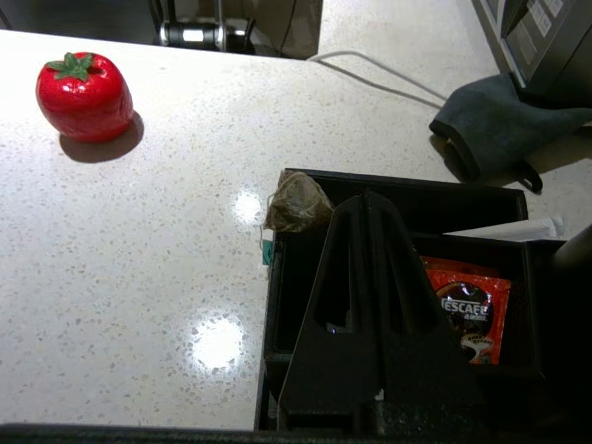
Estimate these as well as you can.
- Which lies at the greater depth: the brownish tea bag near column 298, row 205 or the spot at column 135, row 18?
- the spot at column 135, row 18
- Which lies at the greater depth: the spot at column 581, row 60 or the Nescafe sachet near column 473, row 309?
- the spot at column 581, row 60
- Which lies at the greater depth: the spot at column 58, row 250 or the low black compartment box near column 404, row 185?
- the spot at column 58, row 250
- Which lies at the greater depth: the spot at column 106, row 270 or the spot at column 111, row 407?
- the spot at column 106, row 270
